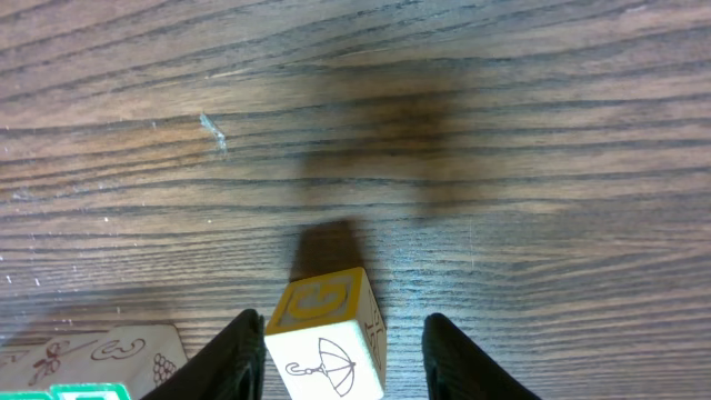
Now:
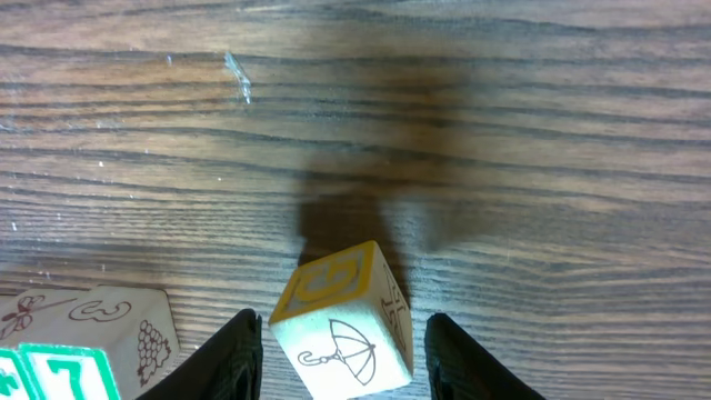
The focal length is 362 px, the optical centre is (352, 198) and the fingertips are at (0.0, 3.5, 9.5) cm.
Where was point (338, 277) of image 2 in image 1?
[328, 298]
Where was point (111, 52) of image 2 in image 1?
[105, 124]
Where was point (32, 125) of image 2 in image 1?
[44, 192]
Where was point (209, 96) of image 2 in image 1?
[191, 151]
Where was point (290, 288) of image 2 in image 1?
[283, 304]
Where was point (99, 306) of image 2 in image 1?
[117, 345]
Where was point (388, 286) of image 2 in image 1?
[371, 310]
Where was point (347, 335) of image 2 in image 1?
[332, 352]
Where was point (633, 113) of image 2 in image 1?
[558, 125]
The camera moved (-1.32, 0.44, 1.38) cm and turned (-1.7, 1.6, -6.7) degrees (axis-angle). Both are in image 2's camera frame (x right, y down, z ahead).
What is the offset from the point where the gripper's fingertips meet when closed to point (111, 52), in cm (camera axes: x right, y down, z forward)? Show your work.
In image 1: (105, 124)
Lens distortion: small
Without the rotation = (105, 124) rotated by (1.7, -1.6, 6.7) degrees = (99, 81)
Parallax in y = 81 − 52 = 29 px
Pixels from centre = 81 − 198 = -117 px
Depth = (focal length × move down − pixels from centre × move ahead) ÷ parallax = (362 × 0.44 − (-117) × 1.38) ÷ 29 = (159.28 − (-161.46)) ÷ 29 = 320.74 ÷ 29 = 11.1 cm
Right of the camera = (x − centre x) × depth ÷ focal length = (111 − 352) × 11.1 ÷ 362 = -7.4 cm
Down from the camera = (y − centre y) × depth ÷ focal length = (52 − 198) × 11.1 ÷ 362 = -4.5 cm
Offset = (right, down, depth) − fingertips = (-7.4, -4.5, 11.1) − (0.0, 3.5, 9.5) = (-7.4, -8.0, 1.6) cm
Between the fingers? no
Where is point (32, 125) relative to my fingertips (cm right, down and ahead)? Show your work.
In image 1: (44, 192)
Lens distortion: small
Without the rotation = (44, 192) rotated by (1.7, -1.6, 6.7) degrees = (29, 144)
Parallax in y = 144 − 125 = 19 px
Pixels from centre = 144 − 198 = -54 px
Depth = (focal length × move down − pixels from centre × move ahead) ÷ parallax = (362 × 0.44 − (-54) × 1.38) ÷ 19 = (159.28 − (-74.52)) ÷ 19 = 233.8 ÷ 19 = 12.3 cm
Right of the camera = (x − centre x) × depth ÷ focal length = (32 − 352) × 12.3 ÷ 362 = -10.9 cm
Down from the camera = (y − centre y) × depth ÷ focal length = (125 − 198) × 12.3 ÷ 362 = -2.5 cm
Offset = (right, down, depth) − fingertips = (-10.9, -2.5, 12.3) − (0.0, 3.5, 9.5) = (-10.9, -6.0, 2.8) cm
Between the fingers? no
